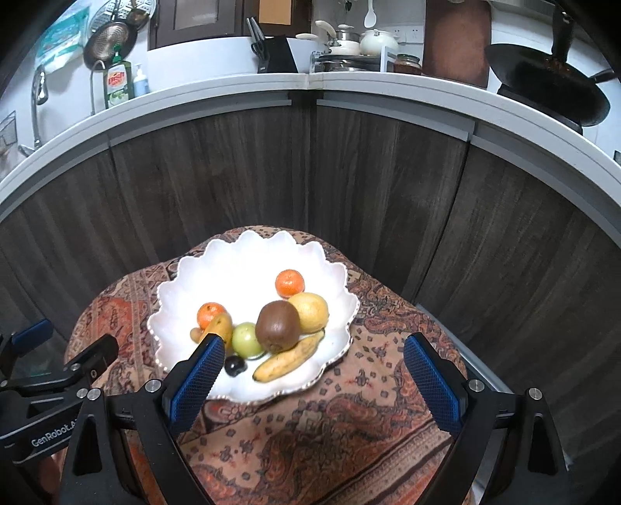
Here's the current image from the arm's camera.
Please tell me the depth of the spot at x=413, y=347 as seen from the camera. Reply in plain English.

The distance between the lens and the spot at x=413, y=347 is 9.9 centimeters.

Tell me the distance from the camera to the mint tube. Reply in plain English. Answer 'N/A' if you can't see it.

N/A

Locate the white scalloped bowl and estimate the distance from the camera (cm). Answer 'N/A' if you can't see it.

x=241, y=264, 39.7 centimeters

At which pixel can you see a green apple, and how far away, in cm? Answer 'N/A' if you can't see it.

x=247, y=339, 27.8 centimeters

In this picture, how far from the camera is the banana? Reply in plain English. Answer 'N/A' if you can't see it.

Seen from the camera, the banana lies at a depth of 26.7 centimeters.

